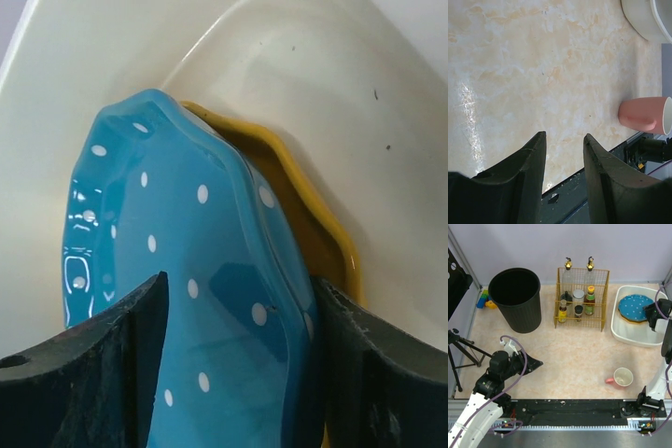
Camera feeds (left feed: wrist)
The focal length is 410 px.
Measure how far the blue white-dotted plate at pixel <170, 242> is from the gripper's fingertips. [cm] about 4 centimetres
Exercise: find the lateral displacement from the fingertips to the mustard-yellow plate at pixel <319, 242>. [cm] right by 3 centimetres
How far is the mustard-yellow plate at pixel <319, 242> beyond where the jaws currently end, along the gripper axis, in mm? about 15 millimetres
